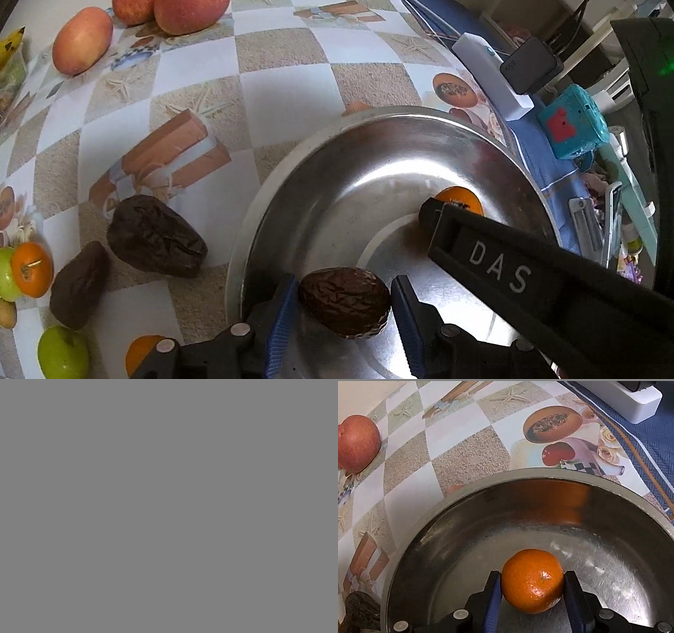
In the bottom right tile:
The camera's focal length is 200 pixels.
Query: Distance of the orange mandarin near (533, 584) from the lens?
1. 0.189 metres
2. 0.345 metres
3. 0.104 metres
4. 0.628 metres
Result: 3.
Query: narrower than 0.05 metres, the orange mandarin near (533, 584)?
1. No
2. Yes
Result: 2.
